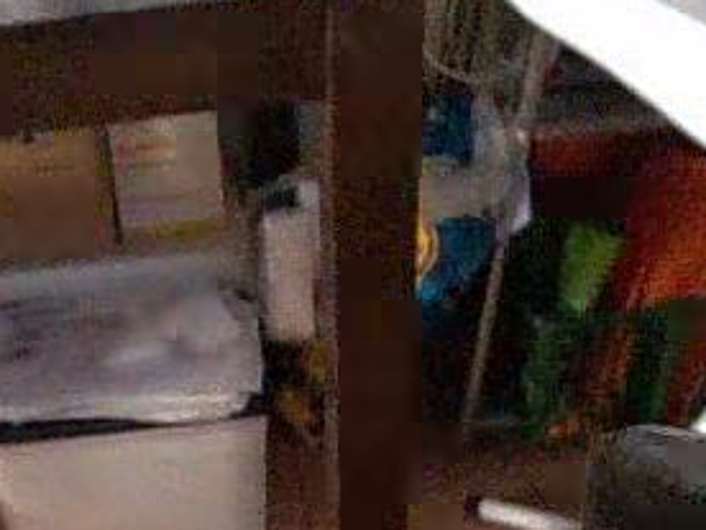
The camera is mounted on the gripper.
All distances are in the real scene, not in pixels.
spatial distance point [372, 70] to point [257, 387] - 43 cm
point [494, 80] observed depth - 110 cm
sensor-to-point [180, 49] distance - 64 cm
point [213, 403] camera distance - 101 cm
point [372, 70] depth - 68 cm
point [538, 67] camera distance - 106 cm
